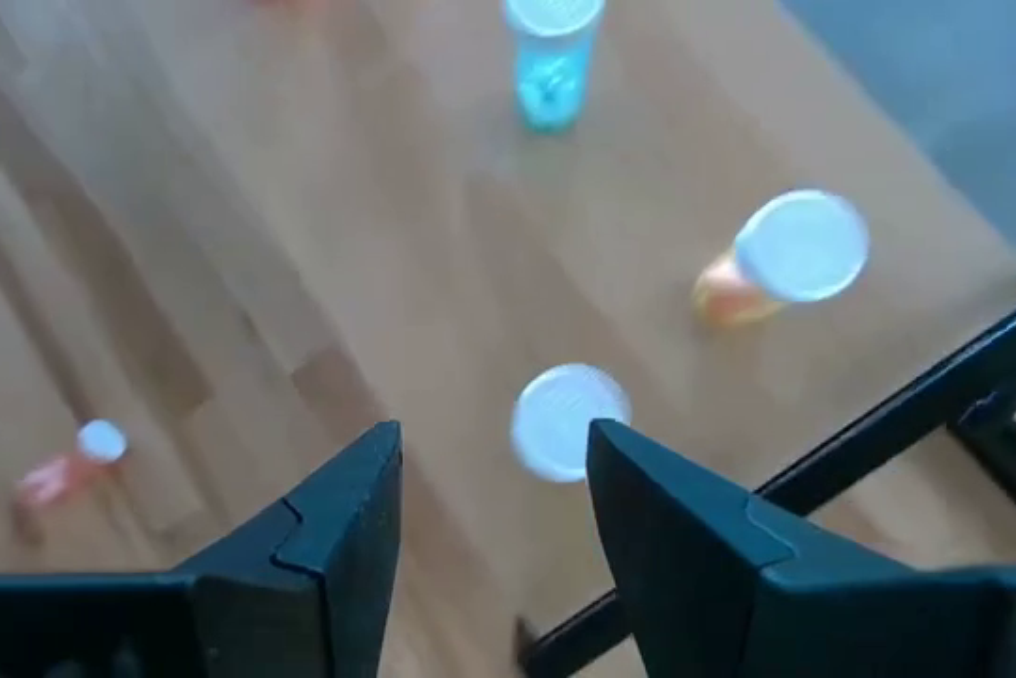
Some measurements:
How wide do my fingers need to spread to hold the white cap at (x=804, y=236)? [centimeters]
2.8
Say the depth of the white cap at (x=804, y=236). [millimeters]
142
